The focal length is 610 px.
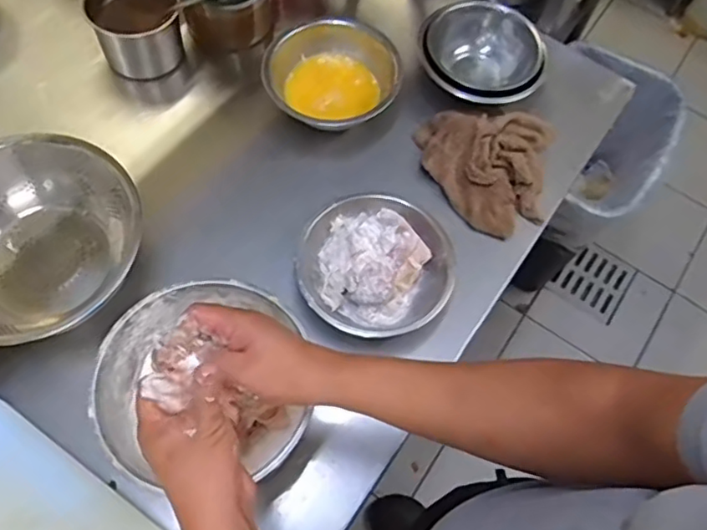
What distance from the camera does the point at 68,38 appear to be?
2.929 ft

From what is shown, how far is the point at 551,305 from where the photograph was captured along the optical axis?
1.692 m

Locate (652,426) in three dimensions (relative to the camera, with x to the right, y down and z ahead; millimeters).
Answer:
(203, 110, 416)

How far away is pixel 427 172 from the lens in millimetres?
789

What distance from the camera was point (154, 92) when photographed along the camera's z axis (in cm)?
88.6

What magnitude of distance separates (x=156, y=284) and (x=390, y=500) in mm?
937

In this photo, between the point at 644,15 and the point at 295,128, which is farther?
the point at 644,15

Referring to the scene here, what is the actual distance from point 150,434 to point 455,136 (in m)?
0.523

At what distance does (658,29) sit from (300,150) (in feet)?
6.659

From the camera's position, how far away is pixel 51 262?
68.5 centimetres

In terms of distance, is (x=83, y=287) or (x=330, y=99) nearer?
(x=83, y=287)

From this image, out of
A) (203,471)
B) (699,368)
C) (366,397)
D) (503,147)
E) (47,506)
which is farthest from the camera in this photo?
(699,368)

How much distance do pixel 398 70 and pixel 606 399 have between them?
522 millimetres

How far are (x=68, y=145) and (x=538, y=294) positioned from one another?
1.340 m

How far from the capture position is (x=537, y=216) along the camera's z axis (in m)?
0.781

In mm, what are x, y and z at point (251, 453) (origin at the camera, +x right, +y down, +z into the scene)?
(-99, 185, 598)

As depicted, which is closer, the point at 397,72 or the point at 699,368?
the point at 397,72

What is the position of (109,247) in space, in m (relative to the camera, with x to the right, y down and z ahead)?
(-0.280, -0.021, 0.701)

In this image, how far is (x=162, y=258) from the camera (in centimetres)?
74.2

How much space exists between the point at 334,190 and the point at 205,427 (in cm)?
42.3

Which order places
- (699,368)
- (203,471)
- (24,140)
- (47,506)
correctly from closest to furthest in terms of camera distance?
(203,471)
(47,506)
(24,140)
(699,368)

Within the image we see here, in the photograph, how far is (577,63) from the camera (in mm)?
874

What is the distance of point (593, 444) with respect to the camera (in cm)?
42.8
